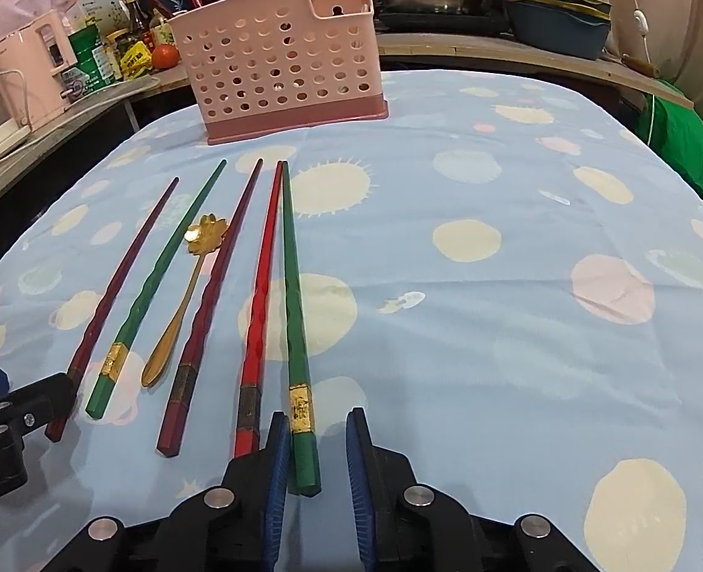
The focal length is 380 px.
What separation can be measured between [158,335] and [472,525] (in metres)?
0.164

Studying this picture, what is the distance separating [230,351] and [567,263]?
166 millimetres

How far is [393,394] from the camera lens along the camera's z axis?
0.134 metres

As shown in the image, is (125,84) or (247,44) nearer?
(247,44)

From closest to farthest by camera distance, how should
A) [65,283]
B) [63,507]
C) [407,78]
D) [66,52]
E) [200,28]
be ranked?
[63,507] < [65,283] < [200,28] < [407,78] < [66,52]

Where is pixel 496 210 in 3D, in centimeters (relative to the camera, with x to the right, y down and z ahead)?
(8.4, -4.5, 20.8)

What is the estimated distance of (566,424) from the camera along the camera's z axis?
0.375 ft

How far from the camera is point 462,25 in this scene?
2.147 feet

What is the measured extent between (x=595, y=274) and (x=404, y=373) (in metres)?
0.113

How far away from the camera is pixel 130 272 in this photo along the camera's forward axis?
214 mm

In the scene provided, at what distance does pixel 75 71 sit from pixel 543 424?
103.6 centimetres

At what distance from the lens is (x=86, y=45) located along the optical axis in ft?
1.988

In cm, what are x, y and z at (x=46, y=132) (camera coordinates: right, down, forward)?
(-50.8, -28.6, 46.2)

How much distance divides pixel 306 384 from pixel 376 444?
1.39 inches

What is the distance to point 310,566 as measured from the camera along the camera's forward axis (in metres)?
0.091

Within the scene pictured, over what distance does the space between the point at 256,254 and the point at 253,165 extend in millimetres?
123

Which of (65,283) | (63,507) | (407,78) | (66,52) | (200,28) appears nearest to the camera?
(63,507)

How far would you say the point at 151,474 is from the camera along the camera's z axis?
11.7cm

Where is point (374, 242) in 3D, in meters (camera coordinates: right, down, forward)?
(0.012, -0.023, 0.199)

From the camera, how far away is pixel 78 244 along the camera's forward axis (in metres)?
0.259

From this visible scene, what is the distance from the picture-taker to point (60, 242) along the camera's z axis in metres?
0.270

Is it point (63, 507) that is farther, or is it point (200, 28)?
point (200, 28)

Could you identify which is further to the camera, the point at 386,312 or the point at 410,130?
the point at 410,130
